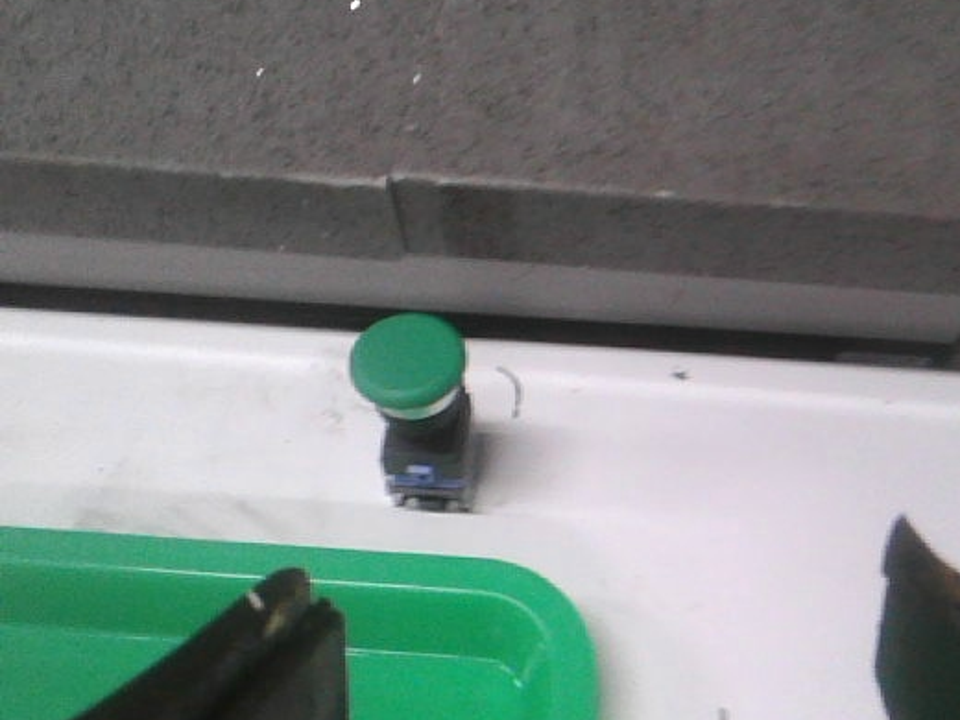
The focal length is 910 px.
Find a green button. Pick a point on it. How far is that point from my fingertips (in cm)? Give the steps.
Where the fingertips would meet: at (608, 628), depth ~ 11.7 cm
Green button: at (408, 362), depth ~ 28.9 cm
Forward = object depth - fingertip depth = 28.9 - 11.7 = 17.2 cm
Right of the fingertips ~ -5.9 cm
Down from the fingertips ~ -3.7 cm
Straight-line distance = sqrt(forward**2 + right**2 + down**2) = sqrt(17.2**2 + (-5.9)**2 + (-3.7)**2) = 18.6 cm
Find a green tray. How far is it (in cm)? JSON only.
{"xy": [473, 696], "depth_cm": 29.7}
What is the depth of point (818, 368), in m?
0.387
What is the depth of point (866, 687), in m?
0.305
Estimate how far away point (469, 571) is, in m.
0.291
